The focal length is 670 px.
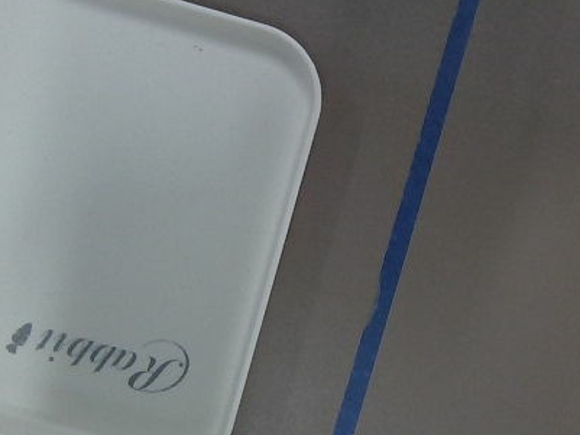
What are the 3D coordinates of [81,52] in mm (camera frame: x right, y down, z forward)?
(-100, -80, 332)

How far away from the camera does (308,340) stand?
1.100 feet

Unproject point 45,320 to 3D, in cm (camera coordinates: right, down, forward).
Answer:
(-12.0, 5.1, 33.9)

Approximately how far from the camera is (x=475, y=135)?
326mm

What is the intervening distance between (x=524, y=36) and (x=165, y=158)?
187mm

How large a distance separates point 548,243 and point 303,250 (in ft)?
0.405

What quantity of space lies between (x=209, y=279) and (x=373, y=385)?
0.098 m

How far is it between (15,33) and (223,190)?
12.5cm

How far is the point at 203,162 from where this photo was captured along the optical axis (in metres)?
0.331

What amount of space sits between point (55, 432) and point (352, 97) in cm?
22.1

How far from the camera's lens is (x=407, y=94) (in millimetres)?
327

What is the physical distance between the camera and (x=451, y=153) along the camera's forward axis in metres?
0.327

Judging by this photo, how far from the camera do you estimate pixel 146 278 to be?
33.6cm

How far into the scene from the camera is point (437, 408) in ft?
1.094

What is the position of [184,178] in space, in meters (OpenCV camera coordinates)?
(-0.051, -0.019, 0.332)

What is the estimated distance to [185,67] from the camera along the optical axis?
329mm

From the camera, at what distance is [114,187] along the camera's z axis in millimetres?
334

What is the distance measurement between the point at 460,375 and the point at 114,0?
25.1 centimetres
